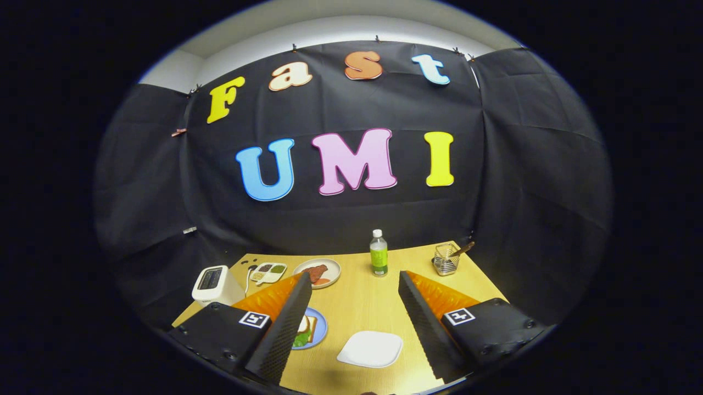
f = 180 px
Work out which of the spot at (315, 74) and the spot at (308, 313) is closer to the camera.
The spot at (308, 313)
Which is closer to the camera if you compare the spot at (359, 185) and the spot at (420, 325)?
The spot at (420, 325)
Report the depth value at the spot at (209, 195).
83.6 centimetres
what is distance of the spot at (244, 269) to the camera
70.8 centimetres
How far is the spot at (491, 229) from me, looking through this camera?
77.2 centimetres
